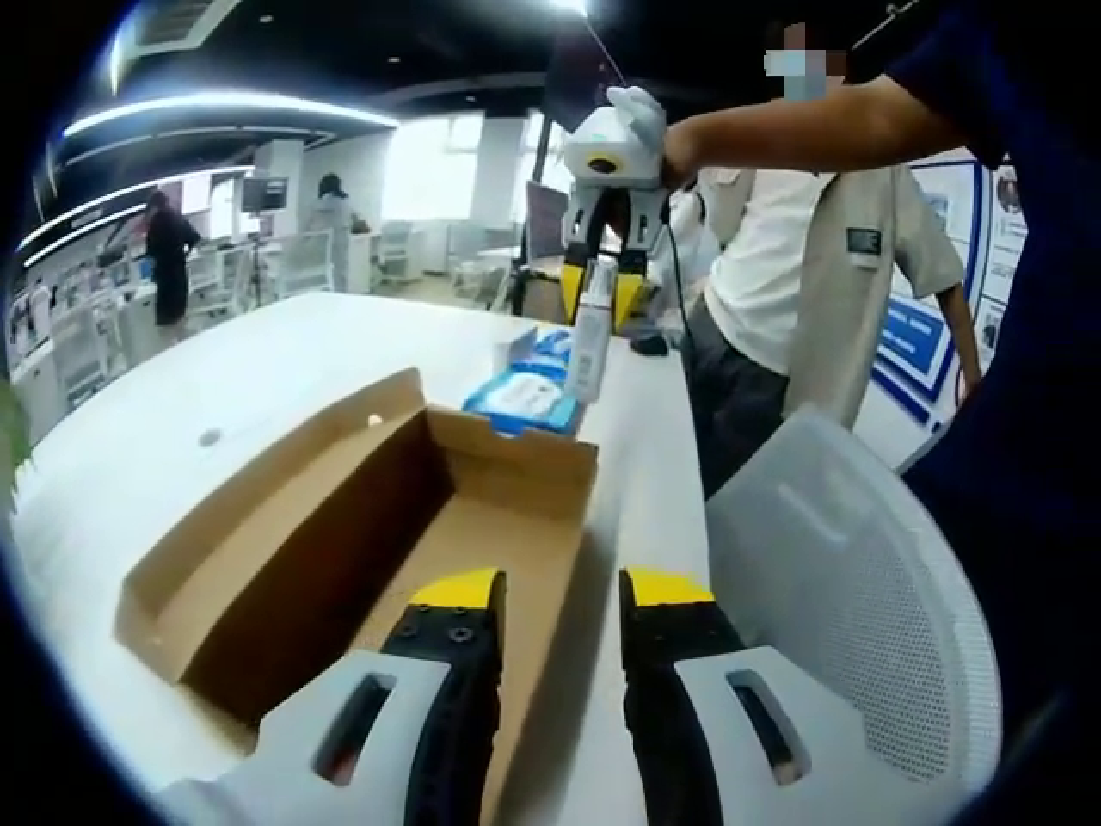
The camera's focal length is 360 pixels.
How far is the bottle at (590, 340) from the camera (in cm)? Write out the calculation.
Real size ~ 12.3 cm
Opposite edges: (580, 401), (604, 260)
Size in the image = sqrt((604 - 580)**2 + (401 - 260)**2) = 143 px
Distance = focal length * real size / size in the image = 360 * 12.3 / 143 = 31.0 cm
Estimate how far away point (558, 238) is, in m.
1.04
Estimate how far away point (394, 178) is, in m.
4.18
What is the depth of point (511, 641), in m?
0.21
